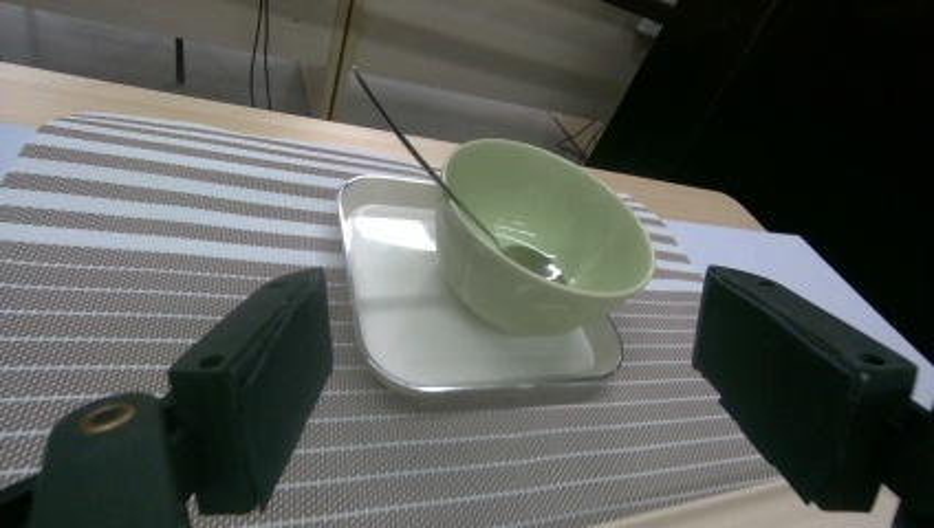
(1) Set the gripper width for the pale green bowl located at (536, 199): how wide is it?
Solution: I'd put it at 11.2 cm.
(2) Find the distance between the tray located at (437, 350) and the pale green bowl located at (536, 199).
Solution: Estimated: 11.7 cm.
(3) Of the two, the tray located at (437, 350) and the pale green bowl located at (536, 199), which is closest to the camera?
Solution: The tray, I think.
